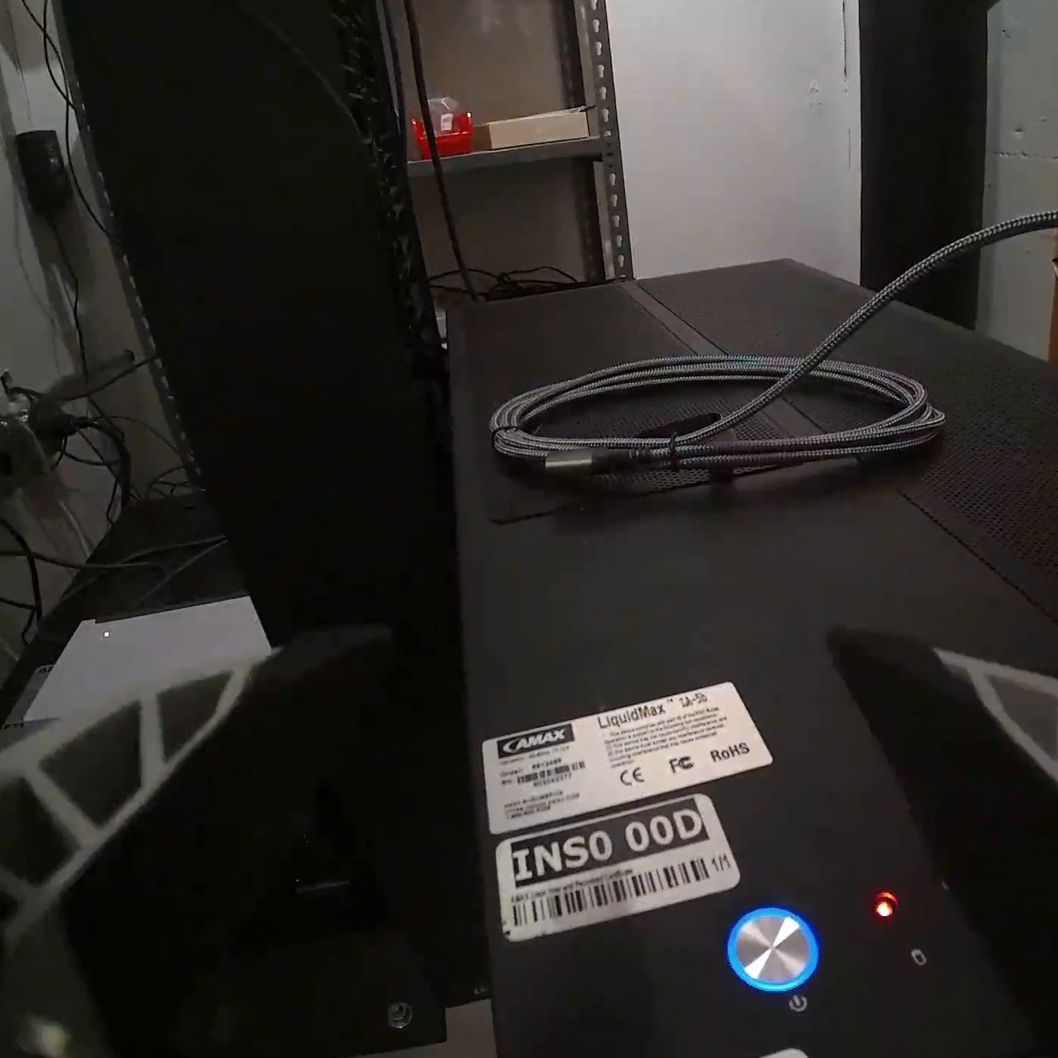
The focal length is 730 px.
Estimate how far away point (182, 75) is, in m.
0.34
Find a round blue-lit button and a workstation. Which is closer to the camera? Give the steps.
Round blue-lit button: pixel (773, 946), depth ≈ 13.4 cm
Workstation: pixel (693, 640), depth ≈ 22.0 cm
Compare the depths: 13.4 < 22.0
Closer to the camera: round blue-lit button
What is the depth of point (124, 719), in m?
0.07
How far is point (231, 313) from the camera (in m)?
0.39
